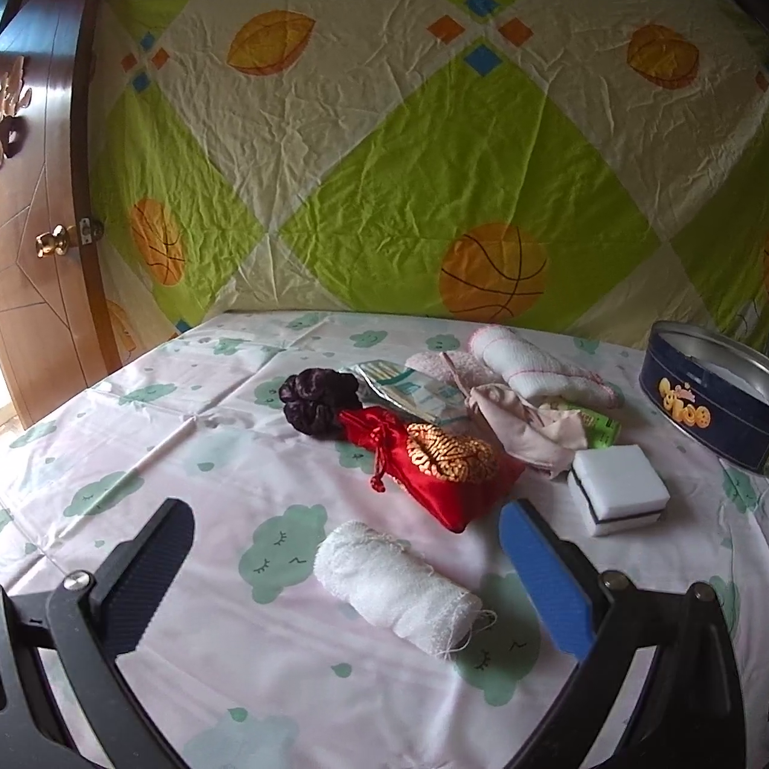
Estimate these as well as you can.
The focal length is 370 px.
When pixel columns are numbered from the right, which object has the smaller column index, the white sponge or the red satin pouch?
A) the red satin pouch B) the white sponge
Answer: B
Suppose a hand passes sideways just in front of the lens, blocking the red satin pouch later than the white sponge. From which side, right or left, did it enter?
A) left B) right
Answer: B
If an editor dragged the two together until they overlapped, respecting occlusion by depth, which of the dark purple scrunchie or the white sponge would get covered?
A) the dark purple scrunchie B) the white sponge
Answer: A
